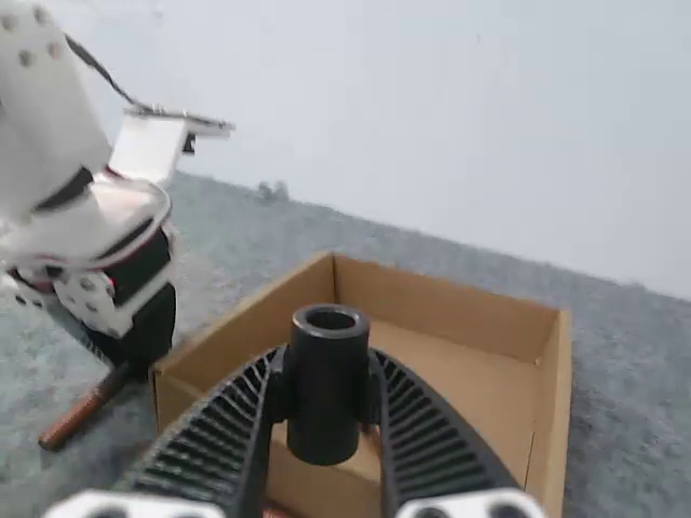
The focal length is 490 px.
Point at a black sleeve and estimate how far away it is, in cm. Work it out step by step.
Position in the image: (327, 432)
Edges: (323, 465), (325, 303)
Span in the image = sqrt((325 - 323)**2 + (465 - 303)**2) = 162 px
Physical span ~ 3.9 cm
Distance from the camera = focal length * physical span / span in the image = 490 * 3.9 / 162 = 11.8 cm
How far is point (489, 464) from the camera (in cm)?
8.1
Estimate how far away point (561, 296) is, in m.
0.374
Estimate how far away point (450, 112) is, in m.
0.427
